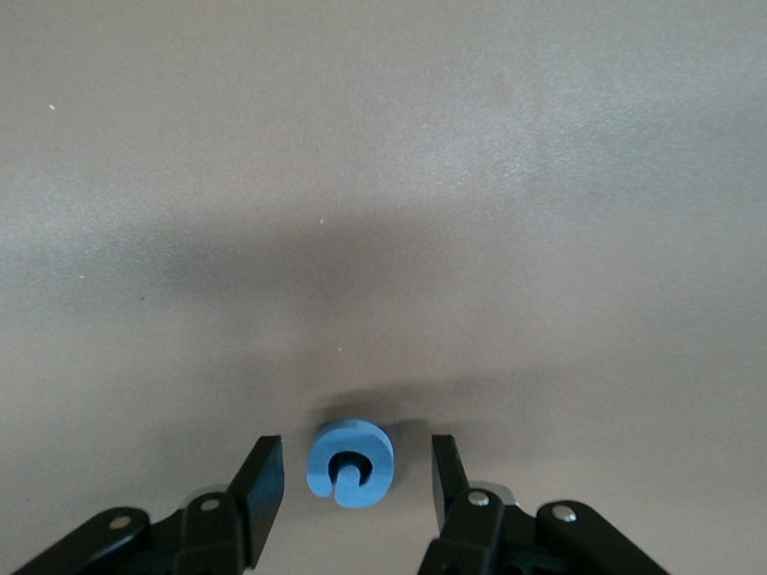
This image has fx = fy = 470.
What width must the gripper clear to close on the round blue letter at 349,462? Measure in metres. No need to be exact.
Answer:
0.03 m
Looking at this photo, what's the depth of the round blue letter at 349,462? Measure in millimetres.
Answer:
168 mm
